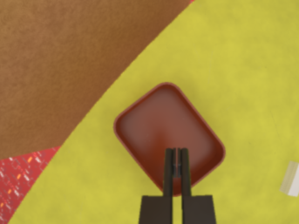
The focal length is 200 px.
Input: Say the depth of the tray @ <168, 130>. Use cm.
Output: Its depth is about 29 centimeters.
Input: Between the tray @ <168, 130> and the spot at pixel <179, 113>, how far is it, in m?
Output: ~0.03 meters
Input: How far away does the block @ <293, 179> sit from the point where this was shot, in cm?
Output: Maybe 25 centimeters.
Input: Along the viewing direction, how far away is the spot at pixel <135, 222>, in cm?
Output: Roughly 28 centimeters.
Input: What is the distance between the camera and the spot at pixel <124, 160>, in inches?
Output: The camera is 11 inches from the spot at pixel <124, 160>.
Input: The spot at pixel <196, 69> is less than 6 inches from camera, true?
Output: No
